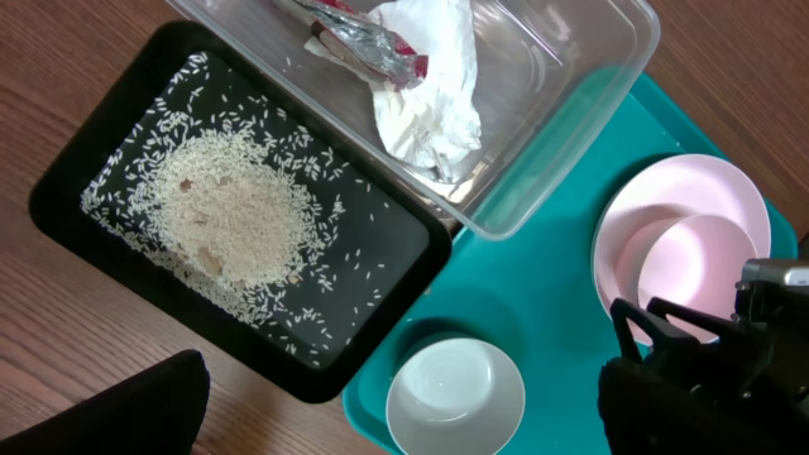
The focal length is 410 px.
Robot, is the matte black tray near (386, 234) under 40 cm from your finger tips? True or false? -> true
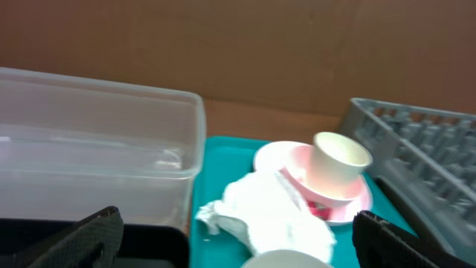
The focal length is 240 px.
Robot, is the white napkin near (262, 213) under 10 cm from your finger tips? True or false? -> false
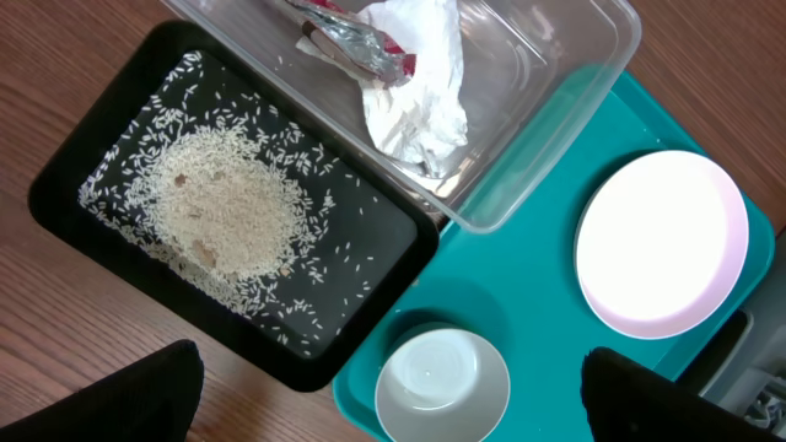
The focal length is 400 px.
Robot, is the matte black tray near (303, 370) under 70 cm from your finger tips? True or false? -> true
